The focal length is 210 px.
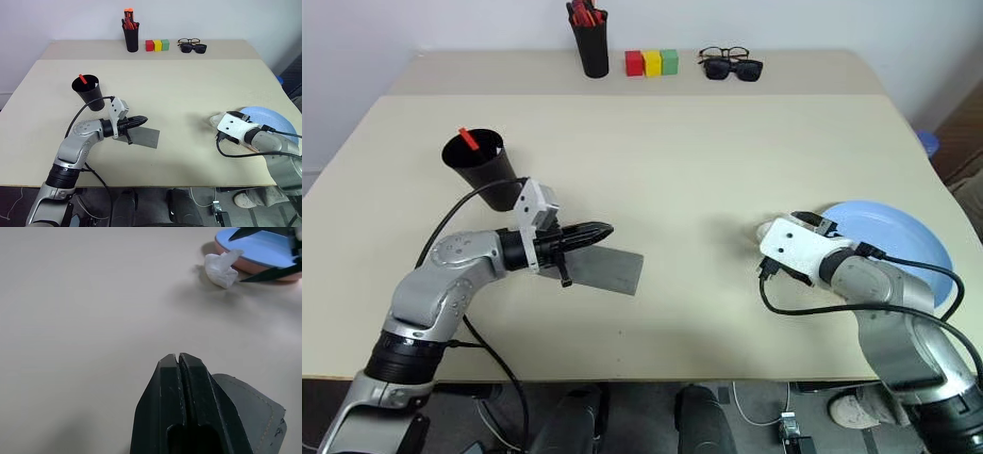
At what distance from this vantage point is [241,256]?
1.124 feet

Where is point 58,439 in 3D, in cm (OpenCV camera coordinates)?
(-5.7, 6.1, 13.1)

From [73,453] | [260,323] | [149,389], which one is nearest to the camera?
[149,389]

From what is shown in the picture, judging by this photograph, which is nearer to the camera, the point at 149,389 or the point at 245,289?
the point at 149,389

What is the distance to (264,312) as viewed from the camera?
267mm

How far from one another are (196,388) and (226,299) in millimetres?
241

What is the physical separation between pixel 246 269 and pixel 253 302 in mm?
98

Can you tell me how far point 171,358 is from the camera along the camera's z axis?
0.09m

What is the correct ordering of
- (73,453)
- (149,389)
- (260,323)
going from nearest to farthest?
(149,389), (73,453), (260,323)

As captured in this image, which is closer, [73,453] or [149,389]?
[149,389]

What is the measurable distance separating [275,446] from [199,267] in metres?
0.29

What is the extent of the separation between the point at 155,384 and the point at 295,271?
0.960 ft

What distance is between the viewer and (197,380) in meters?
0.07

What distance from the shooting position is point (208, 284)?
306mm

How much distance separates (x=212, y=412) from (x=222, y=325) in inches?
7.54

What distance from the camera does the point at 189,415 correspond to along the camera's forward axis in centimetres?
6.2

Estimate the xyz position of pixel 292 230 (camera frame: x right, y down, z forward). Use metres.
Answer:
(0.167, -0.130, 0.242)

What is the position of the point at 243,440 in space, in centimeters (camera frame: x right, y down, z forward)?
(2.5, 2.7, 5.6)

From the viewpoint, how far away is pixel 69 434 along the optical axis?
133mm

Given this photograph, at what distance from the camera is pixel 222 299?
11.00 inches

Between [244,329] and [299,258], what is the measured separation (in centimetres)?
12.3

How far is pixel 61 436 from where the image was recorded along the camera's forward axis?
132 mm
